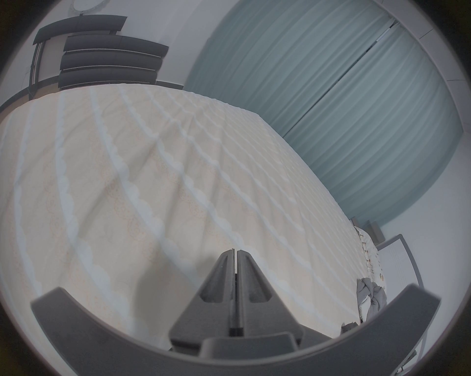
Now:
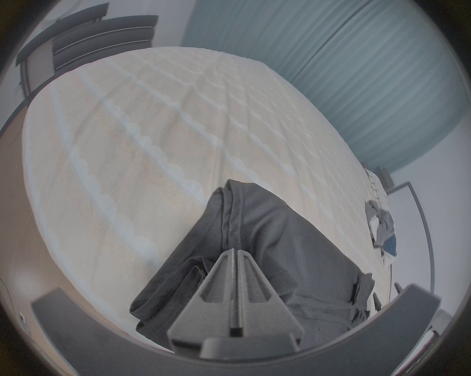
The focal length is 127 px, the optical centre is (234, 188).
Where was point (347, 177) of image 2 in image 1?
[340, 262]
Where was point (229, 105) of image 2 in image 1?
[176, 210]
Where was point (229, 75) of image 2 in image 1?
[206, 135]
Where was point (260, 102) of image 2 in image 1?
[238, 187]
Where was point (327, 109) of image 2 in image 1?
[319, 165]
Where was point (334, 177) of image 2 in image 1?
[326, 279]
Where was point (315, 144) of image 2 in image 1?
[307, 237]
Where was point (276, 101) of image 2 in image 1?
[263, 175]
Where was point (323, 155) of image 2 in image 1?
[315, 251]
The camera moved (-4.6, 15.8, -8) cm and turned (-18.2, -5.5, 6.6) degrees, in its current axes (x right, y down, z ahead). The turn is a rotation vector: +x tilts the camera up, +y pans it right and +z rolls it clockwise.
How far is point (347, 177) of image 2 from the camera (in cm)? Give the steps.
Match in image 1: (340, 262)
Lens distortion: too large to triangulate
Depth by eye ≈ 43.6 cm
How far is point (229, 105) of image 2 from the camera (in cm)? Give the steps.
Match in image 1: (176, 210)
Lens distortion: too large to triangulate
Depth by eye ≈ 23.5 cm
